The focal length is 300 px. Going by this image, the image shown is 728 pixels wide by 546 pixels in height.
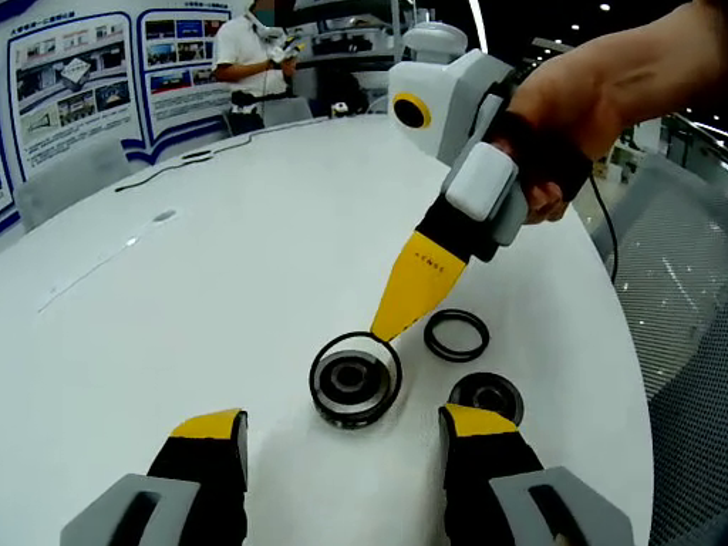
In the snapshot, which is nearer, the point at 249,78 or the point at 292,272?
the point at 292,272

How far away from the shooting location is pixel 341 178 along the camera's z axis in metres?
0.490

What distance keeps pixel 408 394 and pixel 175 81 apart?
2565mm

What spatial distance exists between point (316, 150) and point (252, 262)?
1.745 feet

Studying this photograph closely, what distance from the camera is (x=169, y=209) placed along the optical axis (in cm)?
41.4

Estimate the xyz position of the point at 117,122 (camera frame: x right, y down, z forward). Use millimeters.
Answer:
(-1644, -1032, 1334)

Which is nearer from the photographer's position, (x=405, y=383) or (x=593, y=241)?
(x=405, y=383)

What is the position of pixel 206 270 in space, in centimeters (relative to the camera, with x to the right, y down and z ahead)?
(-15.2, -0.2, 26.5)

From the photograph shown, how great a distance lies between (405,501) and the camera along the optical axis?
0.109 meters

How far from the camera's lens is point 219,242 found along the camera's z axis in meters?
0.312

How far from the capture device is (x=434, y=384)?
6.54 inches

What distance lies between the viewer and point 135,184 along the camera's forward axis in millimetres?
615

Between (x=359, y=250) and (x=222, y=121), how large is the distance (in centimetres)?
261.1

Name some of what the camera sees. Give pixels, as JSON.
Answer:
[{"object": "ring", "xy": [357, 344]}]

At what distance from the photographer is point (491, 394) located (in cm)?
13.6

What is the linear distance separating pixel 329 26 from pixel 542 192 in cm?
403.5

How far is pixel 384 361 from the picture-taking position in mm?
182

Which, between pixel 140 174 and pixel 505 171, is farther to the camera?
pixel 140 174
